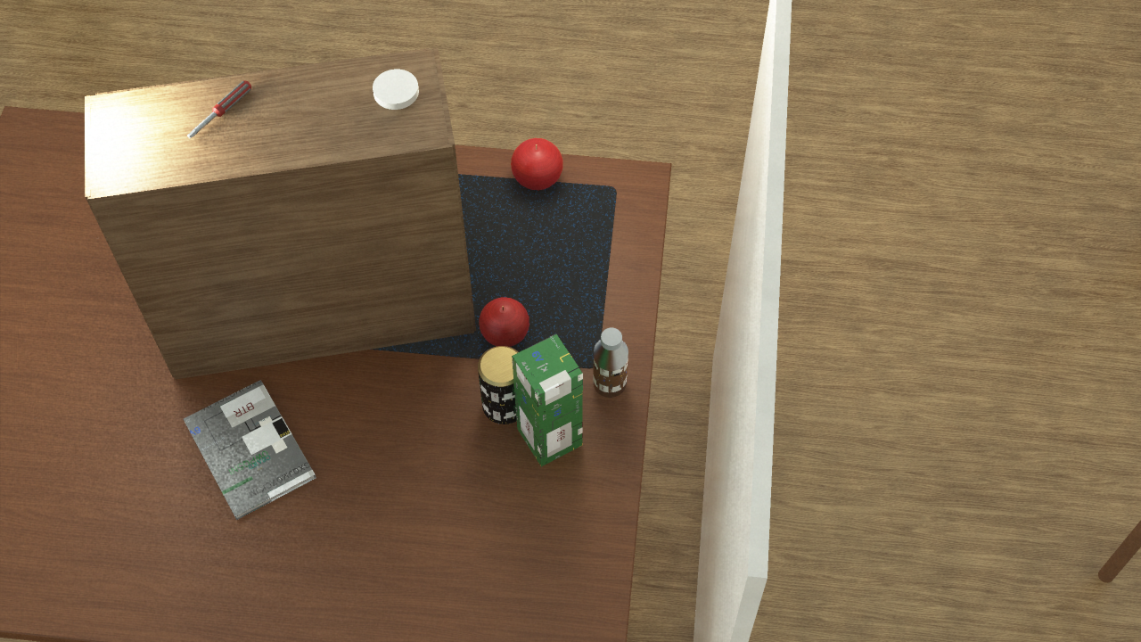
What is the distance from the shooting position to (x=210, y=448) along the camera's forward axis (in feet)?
6.80

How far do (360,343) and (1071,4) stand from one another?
210.2 cm

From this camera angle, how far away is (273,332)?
2086 mm

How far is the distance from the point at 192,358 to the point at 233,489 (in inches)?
8.28

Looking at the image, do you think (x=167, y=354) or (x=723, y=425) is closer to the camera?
(x=167, y=354)

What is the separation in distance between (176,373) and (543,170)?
642mm

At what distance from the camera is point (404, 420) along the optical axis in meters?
2.11

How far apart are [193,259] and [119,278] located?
397 millimetres

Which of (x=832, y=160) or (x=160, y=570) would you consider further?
(x=832, y=160)

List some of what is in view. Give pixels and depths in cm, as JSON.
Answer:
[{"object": "box", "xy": [548, 399], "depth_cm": 191.5}, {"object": "screwdriver", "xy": [224, 105], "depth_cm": 182.2}]

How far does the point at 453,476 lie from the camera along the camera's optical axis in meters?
2.06

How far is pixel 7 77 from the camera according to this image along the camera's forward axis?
3295mm

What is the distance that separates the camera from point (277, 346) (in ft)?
6.96

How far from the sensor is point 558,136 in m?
3.20

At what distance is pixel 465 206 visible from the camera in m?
2.31

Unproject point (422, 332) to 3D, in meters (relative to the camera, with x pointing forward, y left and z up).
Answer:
(2.158, 0.221, -0.017)

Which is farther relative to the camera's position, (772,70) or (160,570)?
(160,570)

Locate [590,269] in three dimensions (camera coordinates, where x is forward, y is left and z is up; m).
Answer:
(2.247, -0.031, 0.080)
